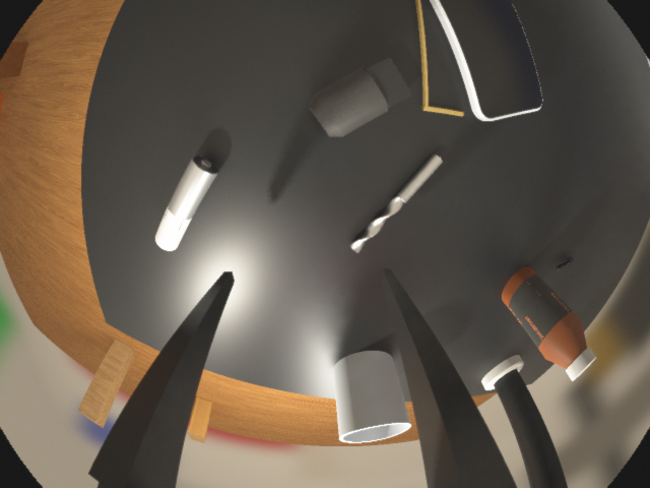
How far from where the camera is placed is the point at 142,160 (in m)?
0.116

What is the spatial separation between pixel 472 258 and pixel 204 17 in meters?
0.261

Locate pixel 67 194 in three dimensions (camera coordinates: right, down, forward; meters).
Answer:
(-1.736, -0.332, 0.833)

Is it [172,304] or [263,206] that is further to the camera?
[172,304]

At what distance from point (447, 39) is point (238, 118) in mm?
138

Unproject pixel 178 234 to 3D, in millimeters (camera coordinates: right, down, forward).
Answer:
(-94, -6, 129)

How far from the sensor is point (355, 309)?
18.6 centimetres

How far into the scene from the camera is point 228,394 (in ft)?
6.368

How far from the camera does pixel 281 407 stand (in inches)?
81.95

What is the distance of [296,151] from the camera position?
0.408 ft

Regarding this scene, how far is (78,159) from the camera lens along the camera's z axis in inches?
29.53

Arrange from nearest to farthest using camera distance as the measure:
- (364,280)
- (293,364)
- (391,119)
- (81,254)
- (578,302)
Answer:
1. (391,119)
2. (364,280)
3. (293,364)
4. (578,302)
5. (81,254)

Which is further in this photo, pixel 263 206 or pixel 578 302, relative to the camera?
pixel 578 302

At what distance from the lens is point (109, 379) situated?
3.842 ft

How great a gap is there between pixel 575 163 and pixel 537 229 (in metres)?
0.088

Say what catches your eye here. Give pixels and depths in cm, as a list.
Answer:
- mug (369,398): 17.1 cm
- hex key (425,69): 9.8 cm
- bolt (567,262): 17.7 cm
- bottle (548,321): 12.7 cm
- battery (185,201): 11.6 cm

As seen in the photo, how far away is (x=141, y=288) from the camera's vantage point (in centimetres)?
16.8
